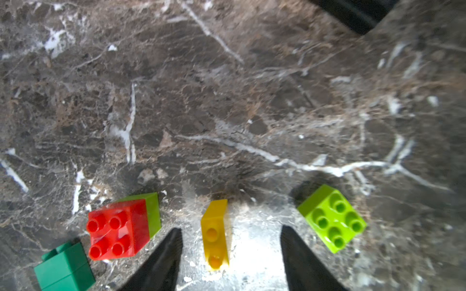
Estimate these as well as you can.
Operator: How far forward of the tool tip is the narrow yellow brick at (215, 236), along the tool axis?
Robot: around 6 millimetres
